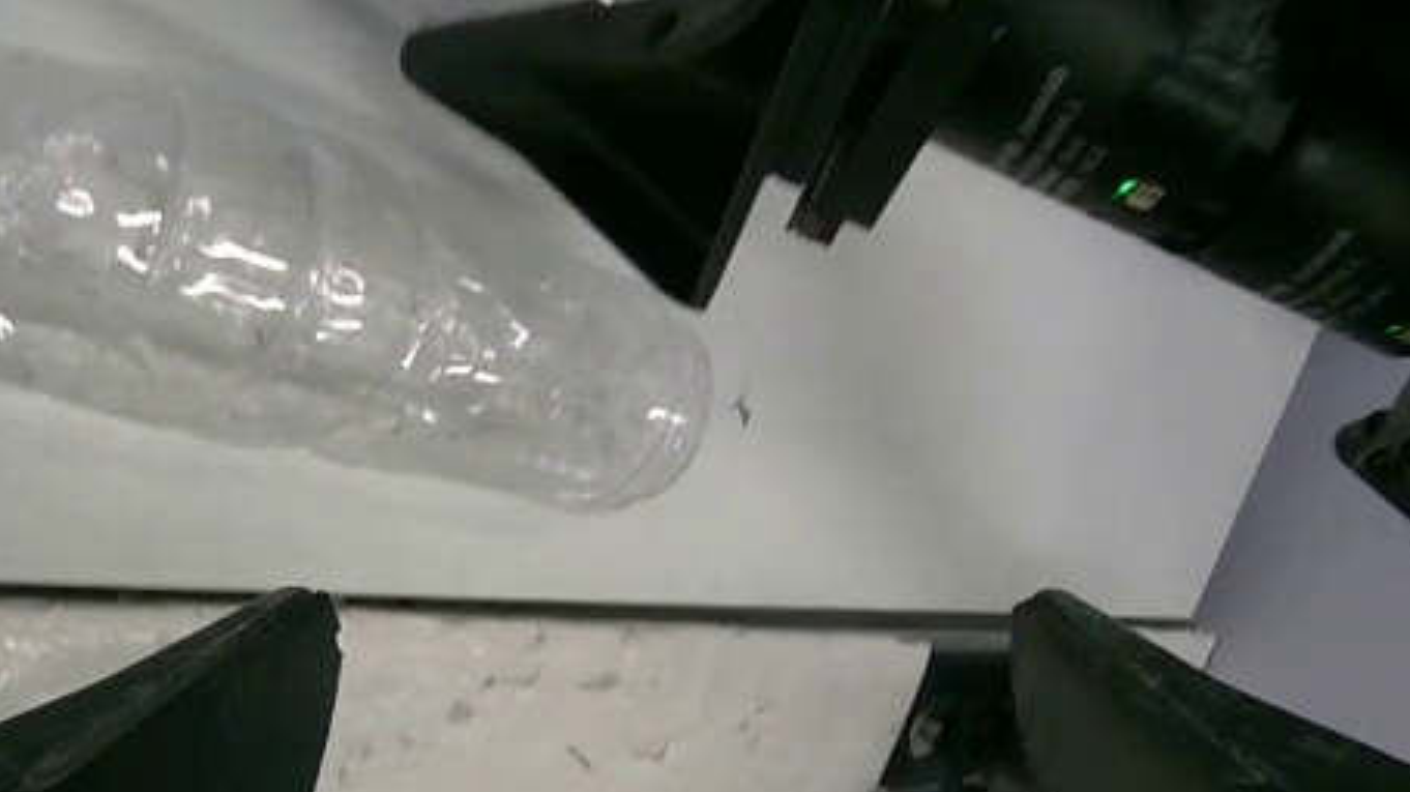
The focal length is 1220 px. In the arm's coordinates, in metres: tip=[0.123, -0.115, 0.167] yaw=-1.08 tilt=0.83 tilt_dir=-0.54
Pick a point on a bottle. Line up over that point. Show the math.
Bottle: at (131, 243)
Where the gripper would land: (175, 276)
Gap right in the picture ~ -0.007 m
Gap up in the picture ~ 0.008 m
Picture right, in the arm's axes = (cos(yaw), sin(yaw)) = (cos(-1.08), sin(-1.08)) = (0.471, -0.882)
Picture up, in the arm's axes = (-sin(yaw), cos(yaw)) = (0.882, 0.471)
Move = gap right * picture right + gap up * picture up = -0.007 * (0.471, -0.882) + 0.008 * (0.882, 0.471) = (0.004, 0.010) m
New position = tip + move = (0.123, -0.115) + (0.004, 0.010) = (0.127, -0.105) m
Distance to move = sqrt(0.004**2 + 0.010**2) = 0.011 m
Already lined up (within 0.02 m)? 0.011 < 0.02, so yes
